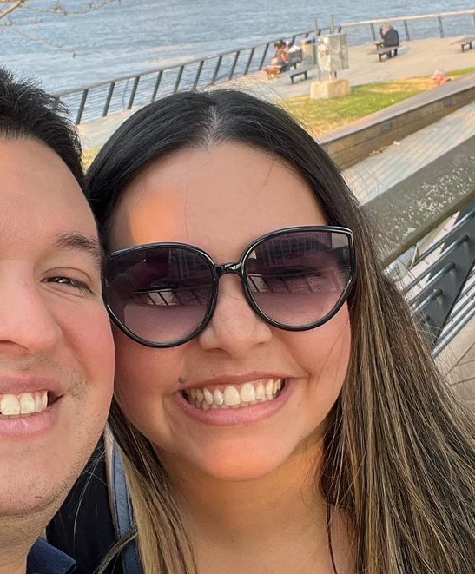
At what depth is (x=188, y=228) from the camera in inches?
52.5

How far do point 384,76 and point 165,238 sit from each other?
26056 millimetres

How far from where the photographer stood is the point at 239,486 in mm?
1422

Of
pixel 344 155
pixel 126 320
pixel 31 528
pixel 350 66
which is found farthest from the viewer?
pixel 350 66

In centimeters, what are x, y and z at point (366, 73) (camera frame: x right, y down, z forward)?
(401, -664, 2766)

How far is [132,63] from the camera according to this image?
5131cm

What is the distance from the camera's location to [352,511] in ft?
5.12

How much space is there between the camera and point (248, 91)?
1623mm

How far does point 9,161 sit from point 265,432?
0.52 m

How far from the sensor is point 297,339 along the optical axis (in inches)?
52.4

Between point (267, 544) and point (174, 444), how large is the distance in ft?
0.96

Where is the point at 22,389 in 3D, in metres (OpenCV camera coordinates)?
(-0.22, 0.10, 0.98)

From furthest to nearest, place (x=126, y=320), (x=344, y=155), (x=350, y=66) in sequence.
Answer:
(x=350, y=66) > (x=344, y=155) > (x=126, y=320)

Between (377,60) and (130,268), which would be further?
(377,60)

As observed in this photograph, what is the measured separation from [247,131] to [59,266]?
44 centimetres

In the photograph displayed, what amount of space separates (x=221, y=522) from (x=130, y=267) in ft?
1.50

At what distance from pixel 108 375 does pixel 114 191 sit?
42cm

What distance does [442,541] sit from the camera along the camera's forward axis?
1494mm

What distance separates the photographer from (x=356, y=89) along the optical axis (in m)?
23.8

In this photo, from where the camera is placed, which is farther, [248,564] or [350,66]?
[350,66]

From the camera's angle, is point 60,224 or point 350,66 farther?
point 350,66

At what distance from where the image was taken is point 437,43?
33.7 meters

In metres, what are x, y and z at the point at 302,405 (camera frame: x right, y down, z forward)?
(0.10, 0.17, 1.36)
